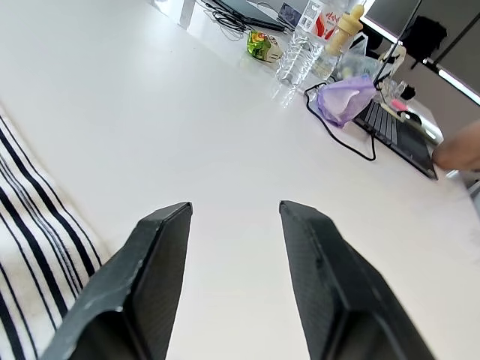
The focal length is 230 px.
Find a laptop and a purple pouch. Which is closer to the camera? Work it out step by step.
Laptop: at (265, 22), depth ≈ 81.5 cm
Purple pouch: at (342, 99), depth ≈ 45.6 cm
Compare the depths: 45.6 < 81.5
Closer to the camera: purple pouch
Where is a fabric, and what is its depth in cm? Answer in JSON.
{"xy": [50, 251], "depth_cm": 13.3}
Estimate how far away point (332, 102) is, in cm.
46.4
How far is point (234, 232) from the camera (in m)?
0.197
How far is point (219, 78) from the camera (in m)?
0.393
